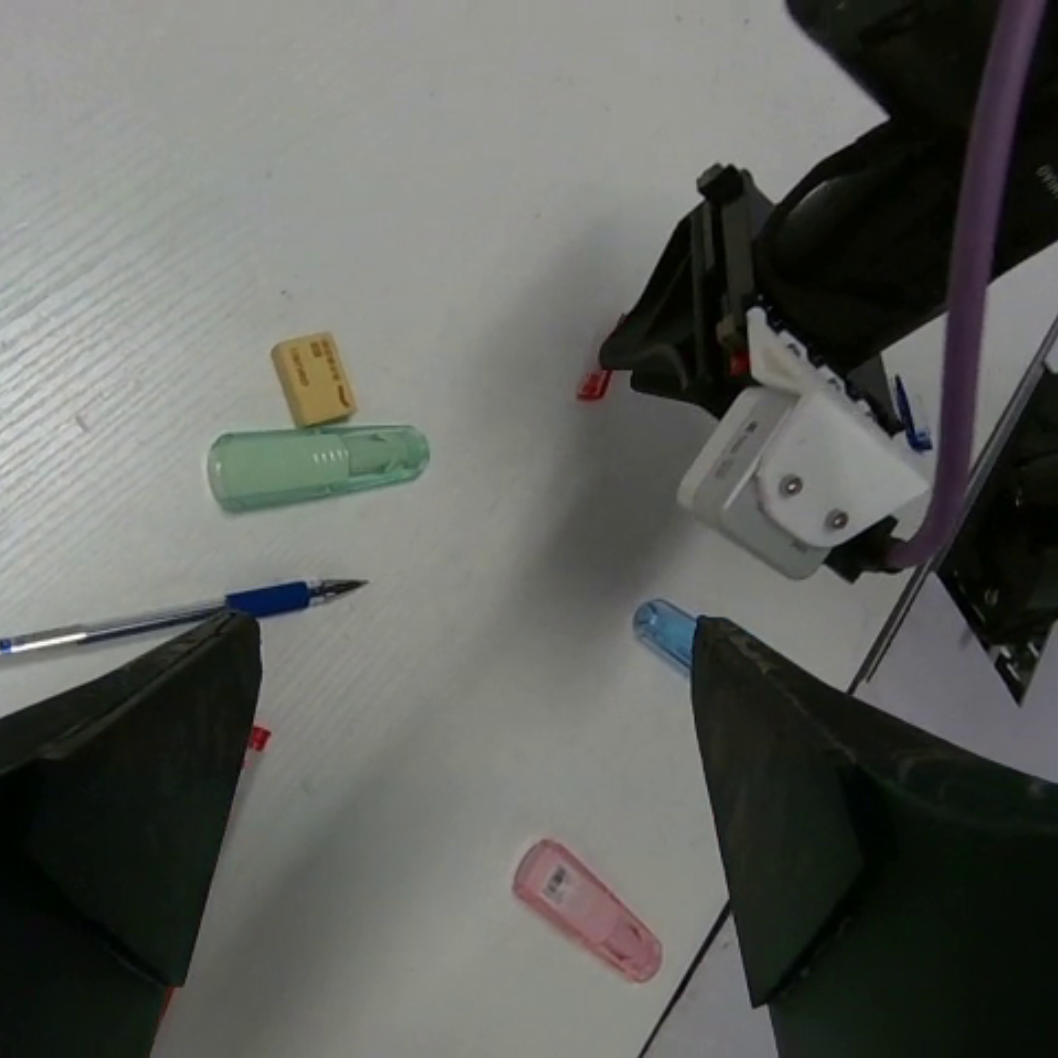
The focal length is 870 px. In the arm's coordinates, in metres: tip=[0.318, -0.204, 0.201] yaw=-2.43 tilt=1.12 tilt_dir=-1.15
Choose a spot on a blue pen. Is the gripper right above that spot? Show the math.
Blue pen: pixel (289, 596)
Spot straight below the gripper: (223, 651)
Error right in the picture ≈ 0.021 m
Error up in the picture ≈ 0.020 m
Picture right, in the arm's axes = (cos(yaw), sin(yaw)) = (cos(-2.43), sin(-2.43)) = (-0.757, -0.653)
Picture up, in the arm's axes = (-sin(yaw), cos(yaw)) = (0.653, -0.757)
Move = error right × picture right + error up × picture up = 0.021 × (-0.757, -0.653) + 0.020 × (0.653, -0.757) = (-0.003, -0.029) m
Target = tip + move = (0.318, -0.204) + (-0.003, -0.029) = (0.315, -0.233) m
Distance to move = √((-0.003)² + (-0.029)²) = 0.029 m
Lined up (within 0.02 m)? 0.029 ≥ 0.02, so no
